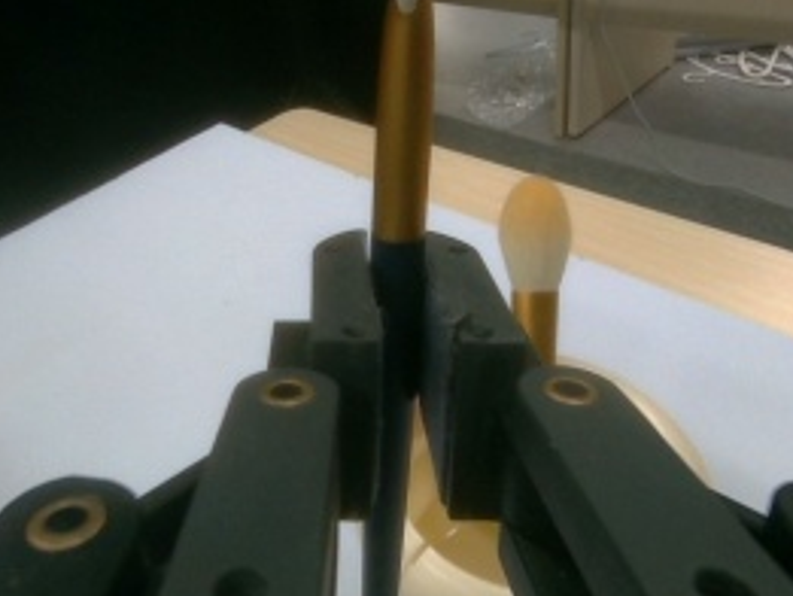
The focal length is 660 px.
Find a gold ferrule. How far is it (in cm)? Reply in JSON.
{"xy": [405, 71], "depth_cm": 8.5}
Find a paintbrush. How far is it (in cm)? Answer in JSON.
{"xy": [393, 263], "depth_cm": 9.4}
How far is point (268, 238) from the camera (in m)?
0.485
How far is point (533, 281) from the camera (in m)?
0.205
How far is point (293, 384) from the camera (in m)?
0.072
